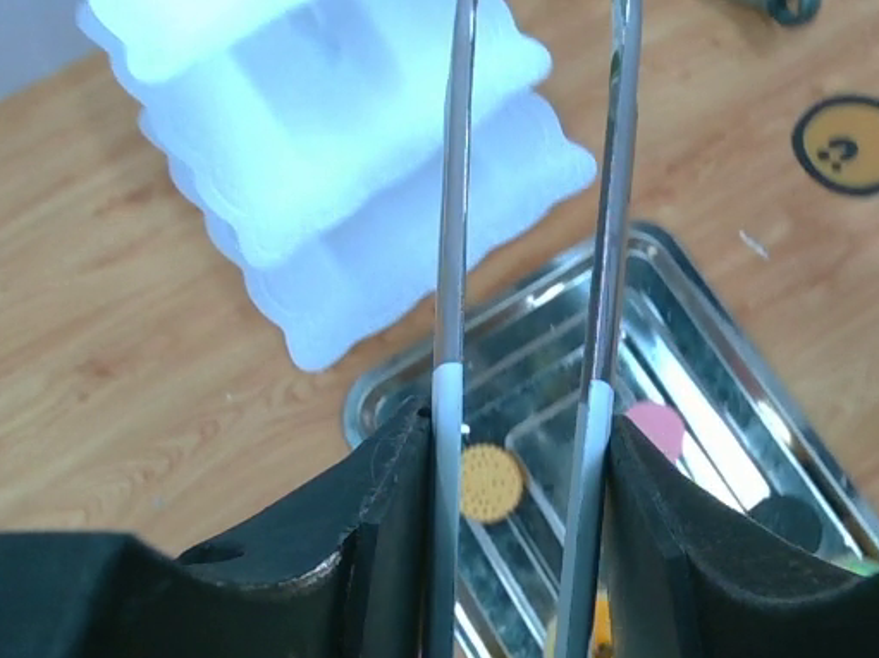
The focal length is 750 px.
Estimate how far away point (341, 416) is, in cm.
50.0
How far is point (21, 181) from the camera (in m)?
0.552
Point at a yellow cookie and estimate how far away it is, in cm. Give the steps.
Position in the image: (494, 485)
Edges: (491, 445), (491, 523)
Size in the image = 523 - 445 = 78 px
Actual size ≈ 4.9 cm
Distance from the camera = focal length × actual size / size in the image = 750 × 4.9 / 78 = 47.1 cm
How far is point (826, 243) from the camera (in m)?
0.521
